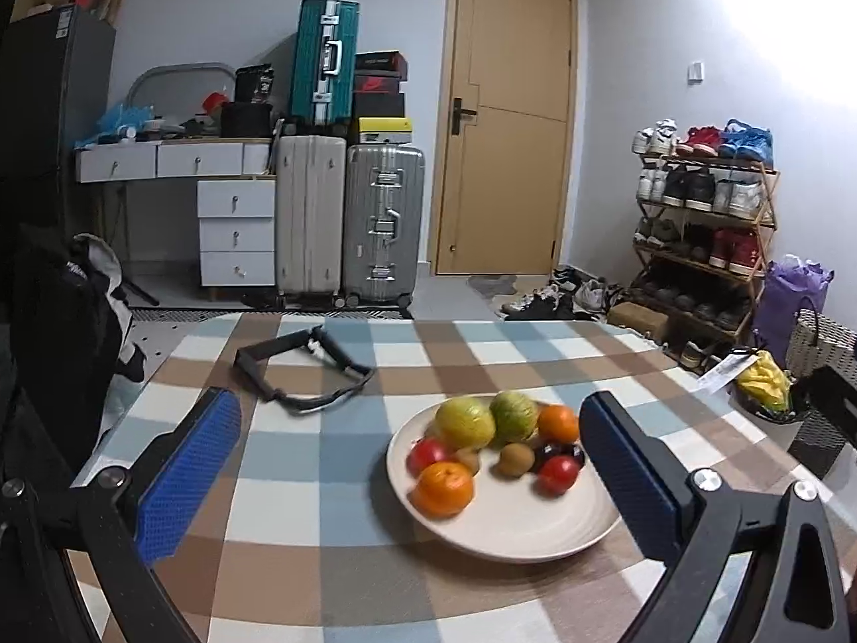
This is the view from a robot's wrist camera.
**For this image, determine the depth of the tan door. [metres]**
2.36 m.

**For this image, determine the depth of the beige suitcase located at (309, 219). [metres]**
1.72 m.

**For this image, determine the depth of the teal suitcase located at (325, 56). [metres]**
1.57 m.

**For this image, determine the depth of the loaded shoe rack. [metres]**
1.42 m.

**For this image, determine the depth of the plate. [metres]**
0.23 m.

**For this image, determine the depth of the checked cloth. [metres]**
0.24 m.

